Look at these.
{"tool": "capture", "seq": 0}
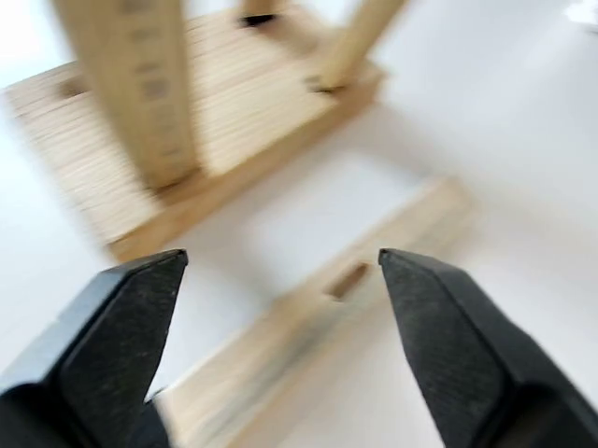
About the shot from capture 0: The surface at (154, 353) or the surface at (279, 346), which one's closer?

The surface at (154, 353) is nearer the lens.

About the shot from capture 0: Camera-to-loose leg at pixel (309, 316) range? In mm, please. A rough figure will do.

Depth: 136 millimeters.

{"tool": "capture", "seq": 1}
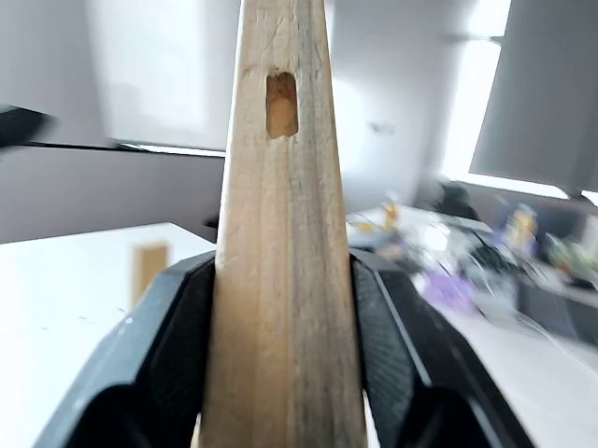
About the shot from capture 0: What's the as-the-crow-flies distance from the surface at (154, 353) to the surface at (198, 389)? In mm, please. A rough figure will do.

About 50 millimeters, straight-line.

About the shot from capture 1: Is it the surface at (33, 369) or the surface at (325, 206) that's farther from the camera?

The surface at (33, 369) is the more distant one.

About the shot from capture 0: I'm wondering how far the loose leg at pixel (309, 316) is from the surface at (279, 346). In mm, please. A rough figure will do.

I get 20 millimeters.

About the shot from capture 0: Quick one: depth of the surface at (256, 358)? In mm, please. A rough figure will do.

Its depth is about 125 millimeters.

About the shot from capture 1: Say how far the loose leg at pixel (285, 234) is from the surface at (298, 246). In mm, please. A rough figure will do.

The distance is about 5 millimeters.

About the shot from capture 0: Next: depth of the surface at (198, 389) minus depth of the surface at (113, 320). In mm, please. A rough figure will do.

My estimate is 55 millimeters.

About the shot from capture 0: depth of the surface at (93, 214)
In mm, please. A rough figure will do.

Estimated at 140 millimeters.

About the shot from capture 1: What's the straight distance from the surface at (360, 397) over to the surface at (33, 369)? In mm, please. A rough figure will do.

Close to 495 millimeters.

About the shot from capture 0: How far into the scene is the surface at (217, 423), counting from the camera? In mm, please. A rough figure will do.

112 millimeters or so.

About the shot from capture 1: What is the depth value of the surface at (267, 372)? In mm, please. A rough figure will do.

70 millimeters, roughly.

